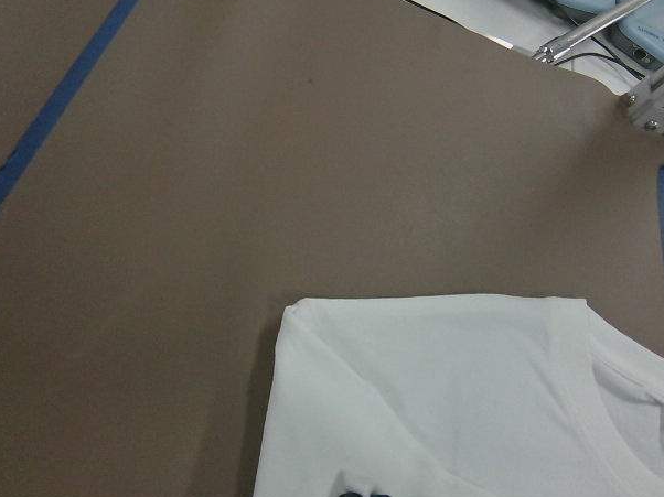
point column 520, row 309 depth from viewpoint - 12 inches.
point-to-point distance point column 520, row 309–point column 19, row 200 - 11 inches.
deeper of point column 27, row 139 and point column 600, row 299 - Point column 600, row 299.
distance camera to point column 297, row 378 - 10 inches.
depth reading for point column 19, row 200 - 10 inches.
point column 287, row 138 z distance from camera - 12 inches.
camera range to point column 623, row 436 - 11 inches.
